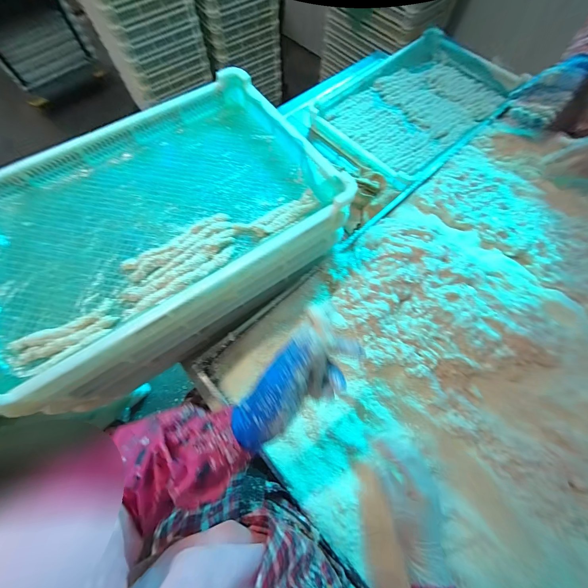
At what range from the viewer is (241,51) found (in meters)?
1.457

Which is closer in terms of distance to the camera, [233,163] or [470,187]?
[233,163]

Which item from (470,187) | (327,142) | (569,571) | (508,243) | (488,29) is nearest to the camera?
(569,571)

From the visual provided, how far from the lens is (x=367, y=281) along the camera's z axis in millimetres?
509

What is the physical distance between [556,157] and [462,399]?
600 millimetres

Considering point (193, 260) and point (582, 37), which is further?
point (582, 37)

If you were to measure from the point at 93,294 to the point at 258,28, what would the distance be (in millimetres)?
1763

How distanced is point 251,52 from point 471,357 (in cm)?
190.0

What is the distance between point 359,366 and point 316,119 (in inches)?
27.67

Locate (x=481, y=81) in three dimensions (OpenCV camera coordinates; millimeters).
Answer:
(624, -707, 863)

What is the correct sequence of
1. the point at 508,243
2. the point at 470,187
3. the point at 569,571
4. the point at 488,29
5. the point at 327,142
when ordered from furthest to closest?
1. the point at 488,29
2. the point at 327,142
3. the point at 470,187
4. the point at 508,243
5. the point at 569,571

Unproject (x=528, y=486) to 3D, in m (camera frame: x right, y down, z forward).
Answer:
(0.361, 0.296, 0.399)

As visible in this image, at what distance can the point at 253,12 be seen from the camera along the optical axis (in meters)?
1.331

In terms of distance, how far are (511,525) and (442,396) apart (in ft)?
0.649

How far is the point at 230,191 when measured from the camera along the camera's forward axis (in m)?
0.466

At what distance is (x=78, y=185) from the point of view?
0.472 m

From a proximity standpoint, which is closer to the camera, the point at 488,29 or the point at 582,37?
the point at 582,37

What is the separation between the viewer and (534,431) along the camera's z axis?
0.430 metres

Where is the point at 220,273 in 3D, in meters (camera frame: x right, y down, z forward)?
(-0.106, -0.030, 0.372)

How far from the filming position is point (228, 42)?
1.394m

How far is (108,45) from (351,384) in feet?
6.832

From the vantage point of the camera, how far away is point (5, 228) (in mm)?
432

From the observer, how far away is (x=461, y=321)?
455mm
